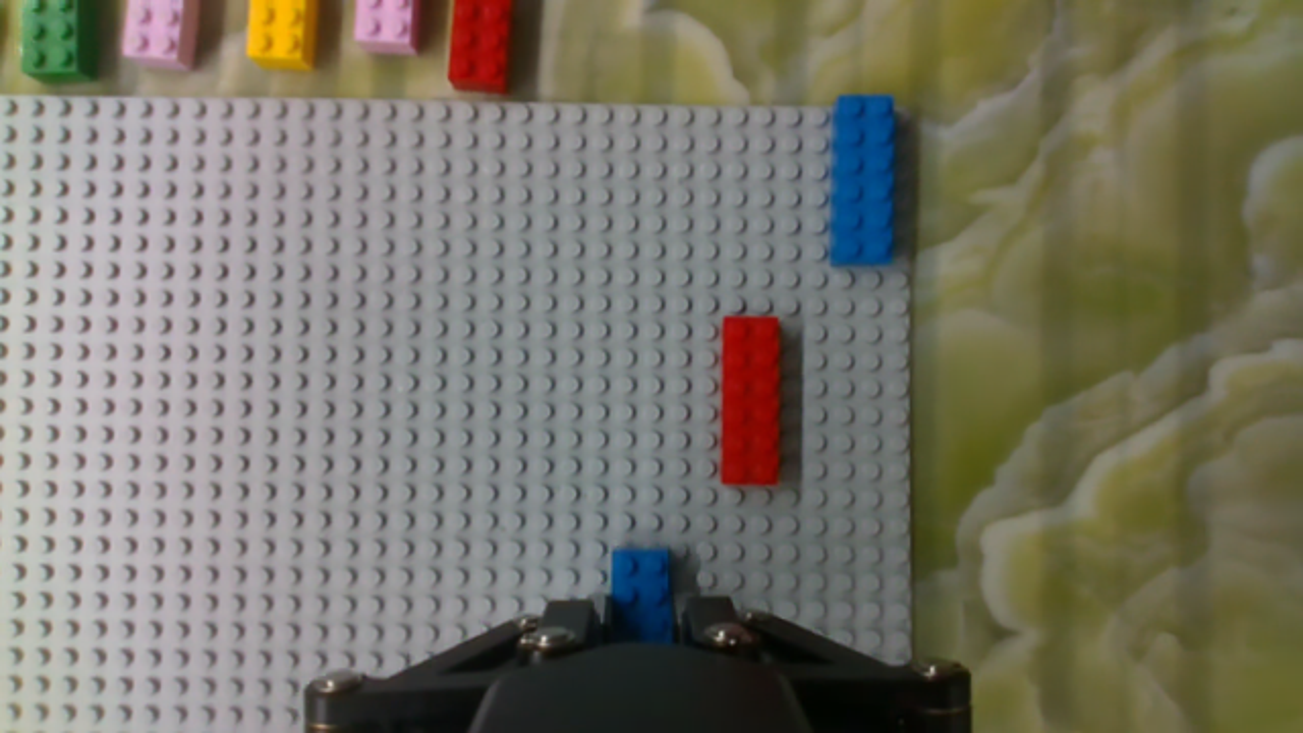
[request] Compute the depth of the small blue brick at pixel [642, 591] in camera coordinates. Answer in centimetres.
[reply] 25cm.
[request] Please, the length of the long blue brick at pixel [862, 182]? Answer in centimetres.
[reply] 5cm.
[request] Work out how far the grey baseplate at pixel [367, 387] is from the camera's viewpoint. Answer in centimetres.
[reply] 27cm.
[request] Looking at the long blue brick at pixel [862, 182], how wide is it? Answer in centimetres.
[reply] 2cm.
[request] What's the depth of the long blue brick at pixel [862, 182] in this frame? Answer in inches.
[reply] 10in.
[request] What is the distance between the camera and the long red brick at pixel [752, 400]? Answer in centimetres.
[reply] 26cm.
